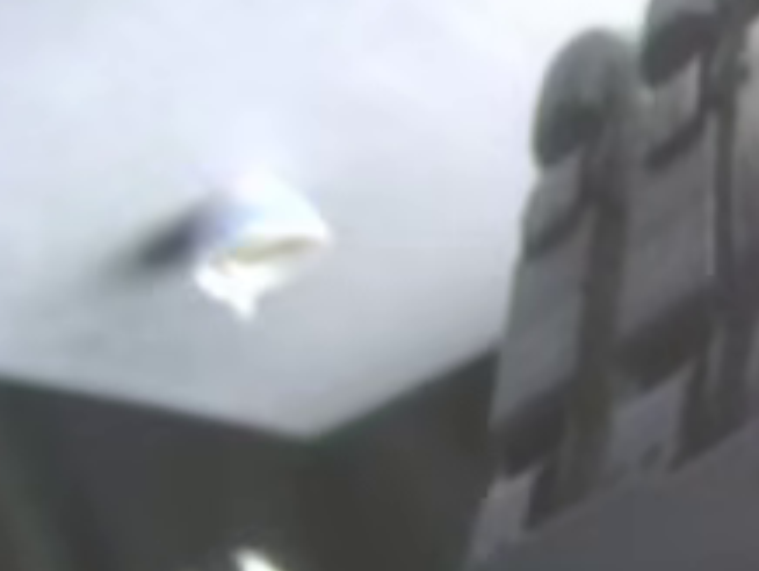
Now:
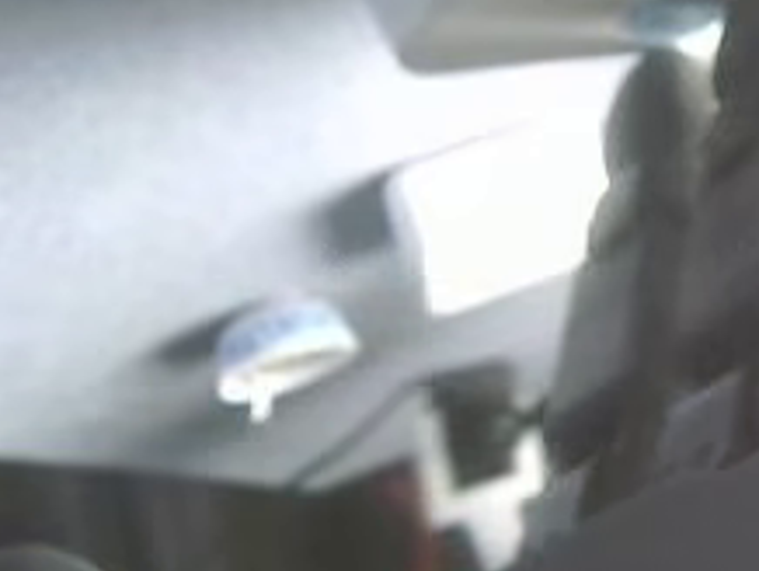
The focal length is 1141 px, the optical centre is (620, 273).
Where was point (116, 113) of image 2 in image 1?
out of view
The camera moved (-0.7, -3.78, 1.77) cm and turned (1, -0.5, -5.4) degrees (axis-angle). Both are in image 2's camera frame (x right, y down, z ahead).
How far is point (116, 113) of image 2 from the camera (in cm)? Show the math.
Same point in image 1: out of view, so can't triangulate
Estimated depth ≈ 20.6 cm
